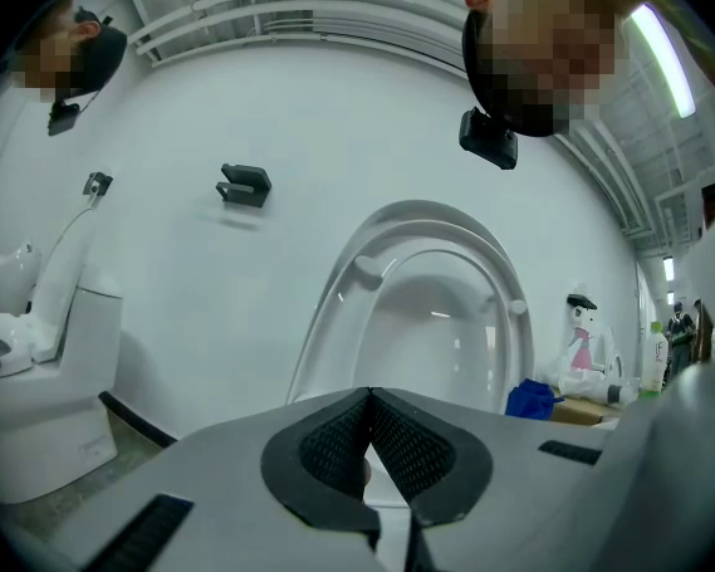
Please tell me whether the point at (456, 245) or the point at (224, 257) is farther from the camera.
the point at (224, 257)
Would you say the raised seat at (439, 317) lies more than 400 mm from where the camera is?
no
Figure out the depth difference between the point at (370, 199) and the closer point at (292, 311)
96 mm
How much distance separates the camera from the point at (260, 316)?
562 mm
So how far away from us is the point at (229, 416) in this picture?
488 mm
